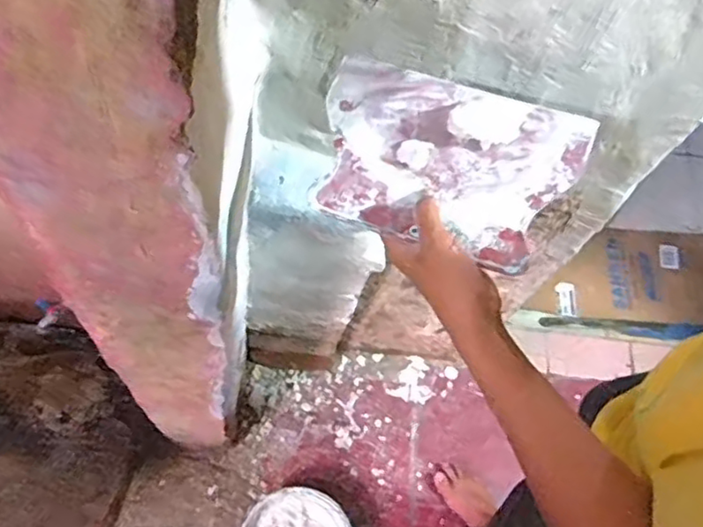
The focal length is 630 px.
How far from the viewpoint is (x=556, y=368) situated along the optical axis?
147.5cm

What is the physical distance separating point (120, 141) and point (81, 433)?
110.7 centimetres

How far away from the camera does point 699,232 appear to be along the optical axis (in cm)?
181.7

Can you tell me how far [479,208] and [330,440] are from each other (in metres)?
0.91

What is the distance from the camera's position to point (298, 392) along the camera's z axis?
1.32 meters

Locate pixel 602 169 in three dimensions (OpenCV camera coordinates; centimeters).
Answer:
(29.2, -10.8, 74.5)

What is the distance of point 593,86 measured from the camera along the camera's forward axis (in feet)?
2.05

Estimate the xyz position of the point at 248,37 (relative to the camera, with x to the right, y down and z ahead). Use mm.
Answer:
(-92, -201, 568)

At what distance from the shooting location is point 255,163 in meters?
0.72

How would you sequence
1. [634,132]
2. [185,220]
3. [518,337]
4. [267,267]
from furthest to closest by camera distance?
[518,337] → [267,267] → [634,132] → [185,220]

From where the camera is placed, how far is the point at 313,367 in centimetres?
135.2

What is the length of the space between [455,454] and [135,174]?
1.08 meters

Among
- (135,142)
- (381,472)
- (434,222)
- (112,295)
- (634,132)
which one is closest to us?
(135,142)

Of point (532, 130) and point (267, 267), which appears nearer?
point (532, 130)

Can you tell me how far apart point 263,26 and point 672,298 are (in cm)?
152.8

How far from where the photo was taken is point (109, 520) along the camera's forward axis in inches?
47.84

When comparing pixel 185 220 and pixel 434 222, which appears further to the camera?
pixel 434 222

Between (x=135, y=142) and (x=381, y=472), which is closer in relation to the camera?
(x=135, y=142)

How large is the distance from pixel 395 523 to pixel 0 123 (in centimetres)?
109.9

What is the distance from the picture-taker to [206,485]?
1216 mm

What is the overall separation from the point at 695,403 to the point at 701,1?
33.8 centimetres

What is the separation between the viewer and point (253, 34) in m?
0.57

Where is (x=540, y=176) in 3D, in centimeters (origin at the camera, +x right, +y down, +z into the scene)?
(14.9, -6.9, 50.6)
